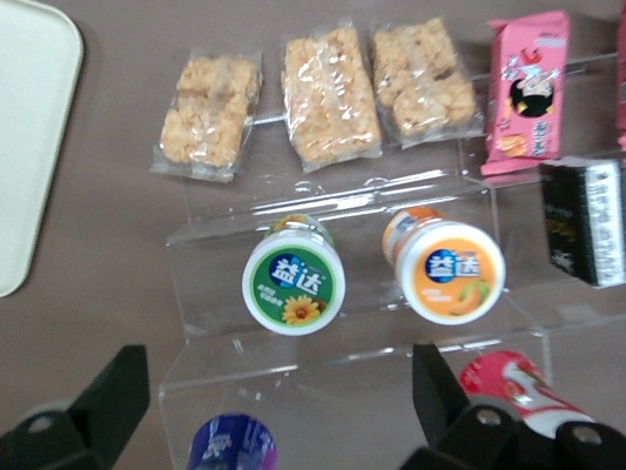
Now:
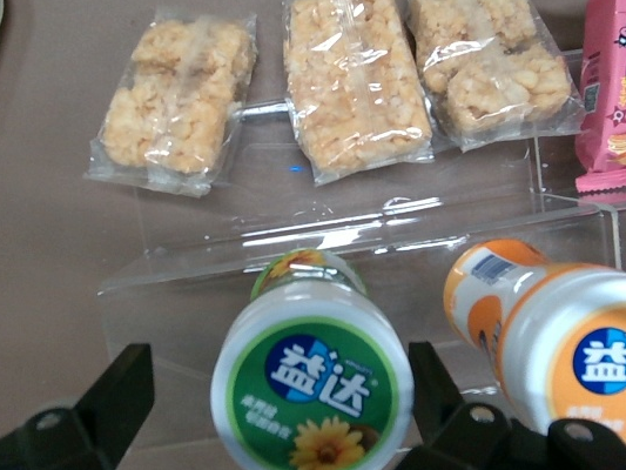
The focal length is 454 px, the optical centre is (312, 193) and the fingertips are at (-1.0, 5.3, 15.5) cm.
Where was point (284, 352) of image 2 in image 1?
[278, 262]
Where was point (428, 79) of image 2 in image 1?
[381, 98]
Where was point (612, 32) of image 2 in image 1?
[500, 68]
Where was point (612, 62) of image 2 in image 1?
[500, 89]
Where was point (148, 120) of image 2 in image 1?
[191, 131]
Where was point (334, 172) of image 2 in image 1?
[316, 164]
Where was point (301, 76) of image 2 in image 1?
[293, 98]
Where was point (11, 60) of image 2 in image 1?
[89, 87]
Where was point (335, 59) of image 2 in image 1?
[316, 85]
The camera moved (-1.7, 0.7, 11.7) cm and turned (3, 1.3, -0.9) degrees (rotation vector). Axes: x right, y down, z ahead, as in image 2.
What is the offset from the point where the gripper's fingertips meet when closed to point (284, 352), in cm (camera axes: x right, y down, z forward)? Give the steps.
Same point in image 1: (278, 262)
Lens distortion: small
Corrected for the turn = (278, 262) rotated by (-3, -1.3, 0.9) degrees = (266, 286)
Shift in y = 286 - 352 = -66 px
Pixels from centre = 286 - 193 = 93 px
Depth = (focal length · move down - pixels from centre · move ahead) / shift = (454 · 0.7 - 93 · 11.7) / (-66) = (317.8 - 1088.1) / (-66) = -770.3 / (-66) = 11.7 cm
Right of the camera = (x - centre x) · depth / focal length = (284 - 312) · 11.7 / 454 = -0.7 cm
Down from the camera = (y - centre y) · depth / focal length = (352 - 193) · 11.7 / 454 = 4.1 cm
From the fingertips = (right, down, depth) - fingertips = (-0.7, 4.1, 11.7) - (-1.0, 5.3, 15.5) = (0.3, -1.2, -3.8) cm
Is that point where the fingertips would close? maybe
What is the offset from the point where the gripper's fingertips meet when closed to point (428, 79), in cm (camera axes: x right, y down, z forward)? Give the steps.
Same point in image 1: (381, 98)
Lens distortion: small
Corrected for the turn = (381, 98) rotated by (-3, -1.3, 0.9) degrees = (371, 124)
Shift in x = 371 - 428 = -57 px
Pixels from centre = 371 - 312 = 59 px
Depth = (focal length · move right - pixels from centre · move ahead) / shift = (454 · (-1.7) - 59 · 11.7) / (-57) = (-771.8 - 690.3) / (-57) = -1462.1 / (-57) = 25.7 cm
Right of the camera = (x - centre x) · depth / focal length = (428 - 312) · 25.7 / 454 = 6.6 cm
Down from the camera = (y - centre y) · depth / focal length = (79 - 193) · 25.7 / 454 = -6.5 cm
From the fingertips = (right, down, depth) - fingertips = (6.6, -6.5, 25.7) - (-1.0, 5.3, 15.5) = (7.6, -11.8, 10.2) cm
Is that point where the fingertips would close? no
